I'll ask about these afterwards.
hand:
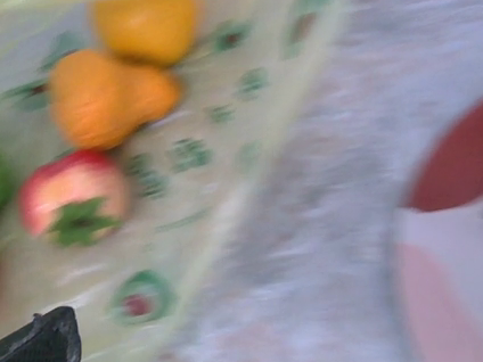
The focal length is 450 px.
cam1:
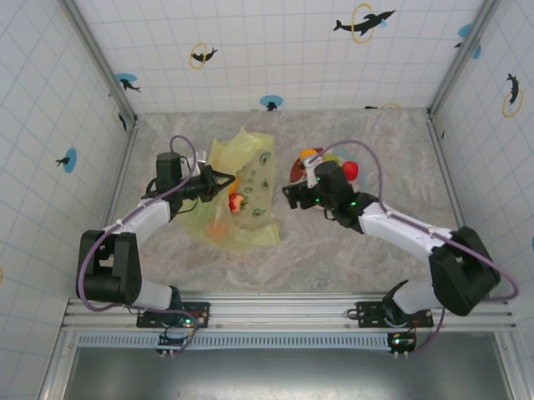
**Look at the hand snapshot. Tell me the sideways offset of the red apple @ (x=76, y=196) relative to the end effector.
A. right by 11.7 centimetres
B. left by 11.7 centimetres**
B. left by 11.7 centimetres

